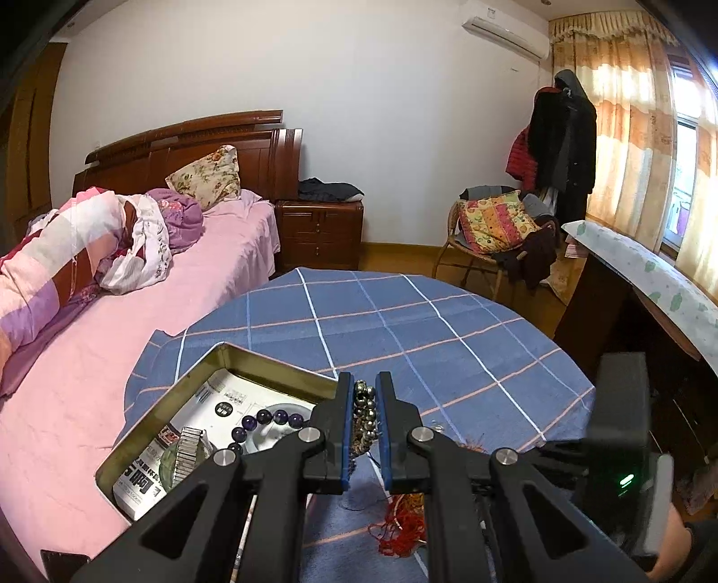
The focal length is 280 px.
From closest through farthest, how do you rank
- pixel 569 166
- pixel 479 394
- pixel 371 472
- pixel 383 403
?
pixel 383 403
pixel 371 472
pixel 479 394
pixel 569 166

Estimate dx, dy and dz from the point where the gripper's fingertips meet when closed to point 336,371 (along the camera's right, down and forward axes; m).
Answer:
(-0.028, 0.035, 0.177)

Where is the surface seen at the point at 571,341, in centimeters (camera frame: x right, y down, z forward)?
(103.4, 15.6, 107.1)

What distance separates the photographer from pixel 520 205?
51.62 inches

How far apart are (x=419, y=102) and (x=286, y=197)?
47.16 inches

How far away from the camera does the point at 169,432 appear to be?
188 millimetres

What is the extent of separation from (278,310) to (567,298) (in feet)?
7.357

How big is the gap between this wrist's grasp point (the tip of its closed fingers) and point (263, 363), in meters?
0.159

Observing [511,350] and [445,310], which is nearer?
[511,350]

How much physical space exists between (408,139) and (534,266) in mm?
1276

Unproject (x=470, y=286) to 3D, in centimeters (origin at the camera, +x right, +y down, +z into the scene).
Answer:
(74.6, -15.8, 180.2)

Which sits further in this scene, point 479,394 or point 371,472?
point 479,394

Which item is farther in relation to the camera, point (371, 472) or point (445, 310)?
point (445, 310)

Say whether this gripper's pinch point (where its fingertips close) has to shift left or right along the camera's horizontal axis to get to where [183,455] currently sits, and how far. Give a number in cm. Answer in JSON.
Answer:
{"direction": "left", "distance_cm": 13.2}

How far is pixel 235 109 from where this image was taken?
54.68 inches

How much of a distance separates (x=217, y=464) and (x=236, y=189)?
1.621m

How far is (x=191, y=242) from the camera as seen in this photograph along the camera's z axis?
3.116ft

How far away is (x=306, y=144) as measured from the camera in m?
1.643

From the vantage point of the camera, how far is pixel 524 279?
47.40 inches

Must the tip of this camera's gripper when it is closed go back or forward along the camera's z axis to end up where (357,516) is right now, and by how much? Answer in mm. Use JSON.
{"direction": "forward", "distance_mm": 42}

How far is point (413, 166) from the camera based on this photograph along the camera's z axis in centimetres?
184.0

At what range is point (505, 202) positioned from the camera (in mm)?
1353

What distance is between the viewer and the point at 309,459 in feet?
0.233

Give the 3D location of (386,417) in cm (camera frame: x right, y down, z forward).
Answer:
(0.8, 3.6, 8.8)

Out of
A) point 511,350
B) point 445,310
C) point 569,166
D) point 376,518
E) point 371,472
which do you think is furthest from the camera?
point 569,166

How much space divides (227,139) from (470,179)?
71.75 inches

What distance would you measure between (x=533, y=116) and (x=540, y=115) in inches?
2.15
